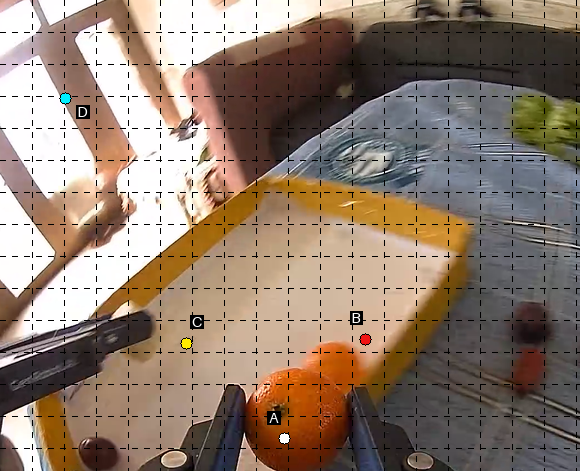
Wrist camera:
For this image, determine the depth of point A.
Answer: 8.8 centimeters
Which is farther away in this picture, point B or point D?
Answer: point D
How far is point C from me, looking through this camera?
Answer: 25.4 centimeters
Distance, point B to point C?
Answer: 14.1 centimeters
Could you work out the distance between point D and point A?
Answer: 320.9 centimeters
